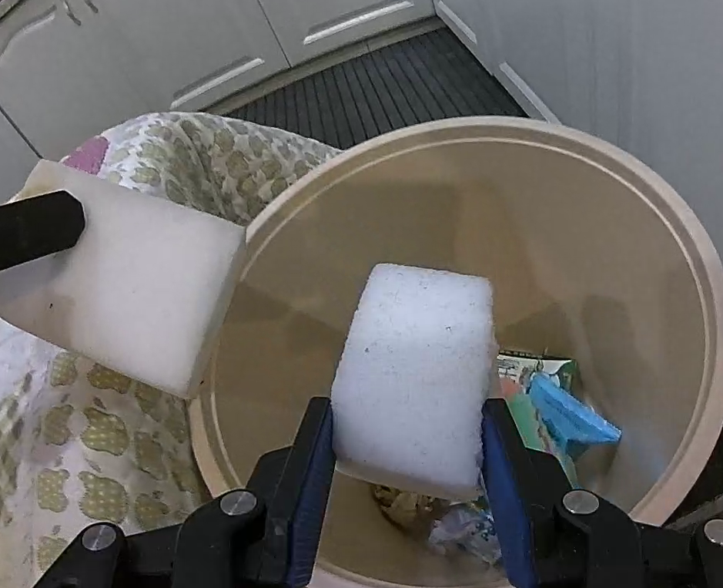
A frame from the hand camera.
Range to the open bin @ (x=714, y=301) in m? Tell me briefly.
I'd say 0.159 m.
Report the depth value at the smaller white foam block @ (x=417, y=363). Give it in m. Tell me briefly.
About 0.116 m from the camera.
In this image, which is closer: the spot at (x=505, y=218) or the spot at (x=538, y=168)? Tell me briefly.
The spot at (x=538, y=168) is closer to the camera.
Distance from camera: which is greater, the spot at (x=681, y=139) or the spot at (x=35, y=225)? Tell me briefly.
That's the spot at (x=681, y=139).
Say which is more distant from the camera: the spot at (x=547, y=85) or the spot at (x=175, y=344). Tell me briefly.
That would be the spot at (x=547, y=85).
